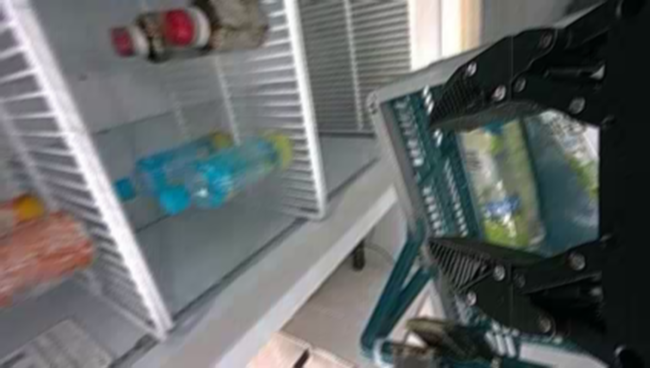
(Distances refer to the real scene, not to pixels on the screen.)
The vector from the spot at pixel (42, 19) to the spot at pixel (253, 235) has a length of 0.453 metres.
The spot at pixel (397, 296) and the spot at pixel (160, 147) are 0.585 metres apart.
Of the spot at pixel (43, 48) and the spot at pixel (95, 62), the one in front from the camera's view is the spot at pixel (43, 48).
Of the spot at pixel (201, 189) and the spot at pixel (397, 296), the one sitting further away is the spot at pixel (201, 189).
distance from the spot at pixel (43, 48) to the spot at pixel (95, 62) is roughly 0.391 metres
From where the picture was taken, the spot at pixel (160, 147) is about 0.668 metres away.
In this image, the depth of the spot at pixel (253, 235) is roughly 0.543 metres.
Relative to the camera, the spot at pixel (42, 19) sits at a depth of 0.494 metres.
